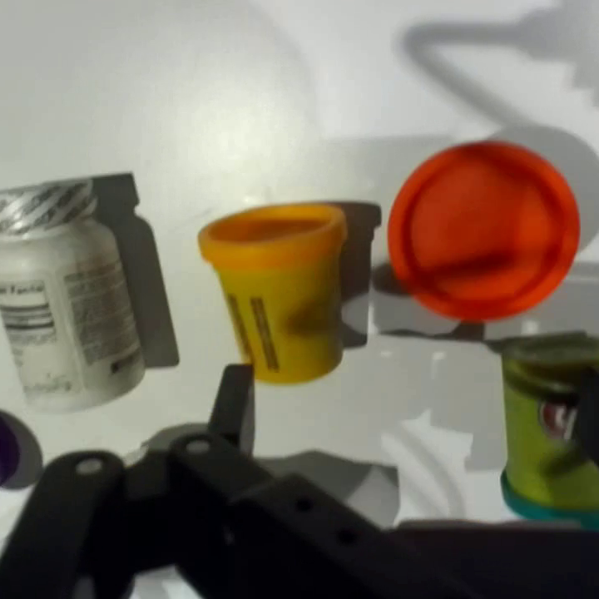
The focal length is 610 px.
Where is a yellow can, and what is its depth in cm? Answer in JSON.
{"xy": [269, 246], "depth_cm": 18.6}
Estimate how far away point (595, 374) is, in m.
0.152
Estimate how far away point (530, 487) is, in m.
0.205
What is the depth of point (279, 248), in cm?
18.6
